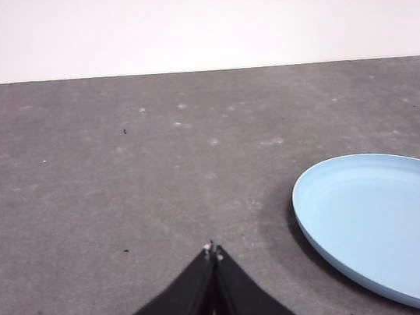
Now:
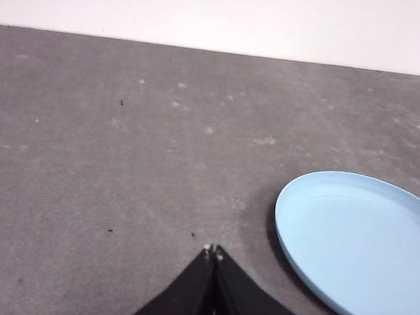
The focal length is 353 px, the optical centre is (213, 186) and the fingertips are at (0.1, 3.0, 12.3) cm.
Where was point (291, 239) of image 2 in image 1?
[315, 228]
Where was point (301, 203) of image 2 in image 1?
[320, 193]
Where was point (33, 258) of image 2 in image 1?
[51, 289]
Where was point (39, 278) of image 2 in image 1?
[58, 308]
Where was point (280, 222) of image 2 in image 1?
[300, 214]
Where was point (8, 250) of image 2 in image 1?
[25, 286]
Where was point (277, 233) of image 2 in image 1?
[300, 225]
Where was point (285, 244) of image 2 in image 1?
[310, 235]
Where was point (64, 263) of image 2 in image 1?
[82, 290]
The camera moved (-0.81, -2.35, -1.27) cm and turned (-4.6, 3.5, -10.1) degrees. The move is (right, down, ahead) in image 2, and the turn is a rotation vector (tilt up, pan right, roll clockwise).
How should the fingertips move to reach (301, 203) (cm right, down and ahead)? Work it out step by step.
Match in image 1: (320, 193)
Lens distortion: small
Corrected for the turn = (320, 193) rotated by (4.6, -3.5, 10.1) degrees = (297, 181)
Disparity in y = 181 - 203 = -22 px
Pixels from centre = 181 - 186 = -5 px
Depth = (focal length * move down - pixels from centre * move ahead) / disparity = (353 * (-2.35) - (-5) * (-1.27)) / (-22) = (-829.55 - 6.35) / (-22) = -835.9 / (-22) = 38.0 cm
Right of the camera = (x - centre x) * depth / focal length = (301 - 213) * 38.0 / 353 = 9.5 cm
Down from the camera = (y - centre y) * depth / focal length = (203 - 186) * 38.0 / 353 = 1.8 cm
Offset = (right, down, depth) - fingertips = (9.5, 1.8, 38.0) - (0.1, 3.0, 12.3) = (9.4, -1.2, 25.7) cm
Between the fingers? no
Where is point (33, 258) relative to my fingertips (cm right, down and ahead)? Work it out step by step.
Match in image 1: (51, 289)
Lens distortion: small
Corrected for the turn = (51, 289) rotated by (4.6, -3.5, 10.1) degrees = (14, 230)
Disparity in y = 230 - 258 = -28 px
Pixels from centre = 230 - 186 = 44 px
Depth = (focal length * move down - pixels from centre * move ahead) / disparity = (353 * (-2.35) - 44 * (-1.27)) / (-28) = (-829.55 - (-55.88)) / (-28) = -773.67 / (-28) = 27.6 cm
Right of the camera ~ -13.9 cm
Down from the camera ~ 5.6 cm
Offset = (right, down, depth) - fingertips = (-13.9, 5.6, 27.6) - (0.1, 3.0, 12.3) = (-14.0, 2.6, 15.3) cm
Between the fingers? no
